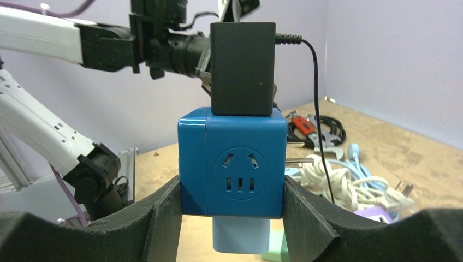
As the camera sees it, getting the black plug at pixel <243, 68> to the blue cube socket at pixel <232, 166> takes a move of 6 millimetres to the left, 51 millimetres down and 0 millimetres back.
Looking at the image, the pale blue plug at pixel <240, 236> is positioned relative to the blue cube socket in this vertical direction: down.
